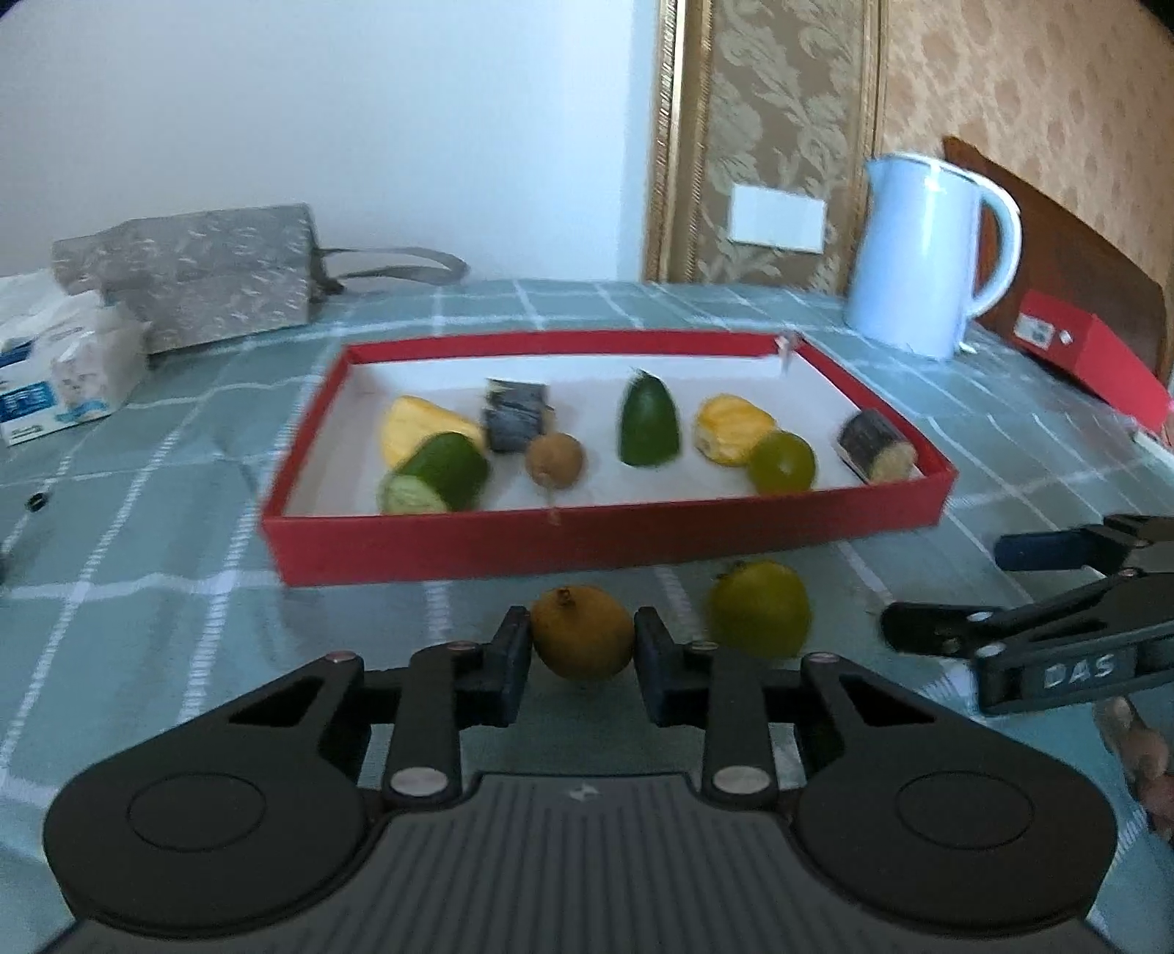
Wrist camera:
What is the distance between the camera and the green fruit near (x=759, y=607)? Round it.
Roughly 16 cm.
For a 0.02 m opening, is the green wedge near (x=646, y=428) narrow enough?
No
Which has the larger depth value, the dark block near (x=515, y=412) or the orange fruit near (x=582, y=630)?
The dark block is the farther one.
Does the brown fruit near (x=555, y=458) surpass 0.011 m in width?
Yes
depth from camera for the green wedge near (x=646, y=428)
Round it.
Approximately 27 cm.
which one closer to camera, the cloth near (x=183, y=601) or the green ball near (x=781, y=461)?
The cloth is the nearer one.
